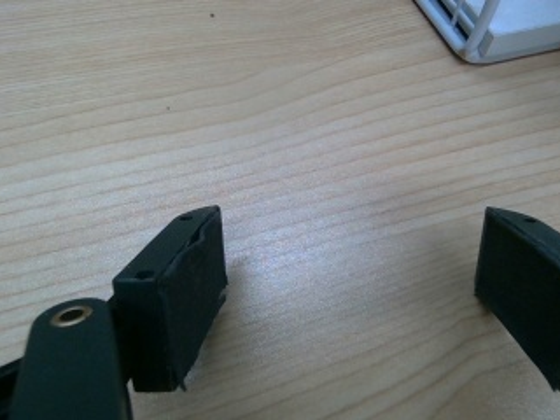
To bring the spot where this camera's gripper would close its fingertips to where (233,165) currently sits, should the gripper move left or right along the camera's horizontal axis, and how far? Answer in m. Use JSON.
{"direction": "left", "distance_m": 0.035}

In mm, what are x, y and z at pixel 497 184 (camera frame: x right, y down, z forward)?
(70, -8, 115)

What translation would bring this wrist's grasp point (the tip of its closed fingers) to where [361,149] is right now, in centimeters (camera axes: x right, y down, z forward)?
(0.7, -2.7, 1.4)

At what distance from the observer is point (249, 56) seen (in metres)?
0.15

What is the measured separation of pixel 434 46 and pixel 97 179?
136mm

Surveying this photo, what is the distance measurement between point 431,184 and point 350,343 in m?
0.06

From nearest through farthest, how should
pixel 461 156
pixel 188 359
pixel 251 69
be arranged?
1. pixel 188 359
2. pixel 461 156
3. pixel 251 69

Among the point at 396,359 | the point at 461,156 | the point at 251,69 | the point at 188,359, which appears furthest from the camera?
the point at 251,69

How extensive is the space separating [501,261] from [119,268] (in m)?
0.10

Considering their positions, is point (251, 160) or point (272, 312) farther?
point (251, 160)

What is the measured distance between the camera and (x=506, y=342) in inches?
3.64

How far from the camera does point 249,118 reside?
0.14m

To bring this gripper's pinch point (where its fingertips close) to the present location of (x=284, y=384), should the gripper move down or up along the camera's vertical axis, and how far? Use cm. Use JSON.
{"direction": "down", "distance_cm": 3.6}

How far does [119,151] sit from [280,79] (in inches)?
2.47

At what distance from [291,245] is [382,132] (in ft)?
0.17

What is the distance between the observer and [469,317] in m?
0.10

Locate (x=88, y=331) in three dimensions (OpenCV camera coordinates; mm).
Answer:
(-28, 18, 57)

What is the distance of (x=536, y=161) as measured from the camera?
11.9 centimetres

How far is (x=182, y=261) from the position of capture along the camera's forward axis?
6.9cm

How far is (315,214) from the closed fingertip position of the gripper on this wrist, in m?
0.01

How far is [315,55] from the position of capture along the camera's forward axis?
0.491 feet

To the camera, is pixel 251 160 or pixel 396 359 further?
pixel 251 160

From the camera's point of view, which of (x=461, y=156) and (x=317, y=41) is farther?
(x=317, y=41)

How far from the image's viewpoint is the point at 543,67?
5.50 inches

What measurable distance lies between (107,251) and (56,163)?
4.0 cm

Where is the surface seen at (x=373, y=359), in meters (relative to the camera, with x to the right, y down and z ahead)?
(0.024, 0.038, 0.093)

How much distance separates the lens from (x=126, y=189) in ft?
0.40
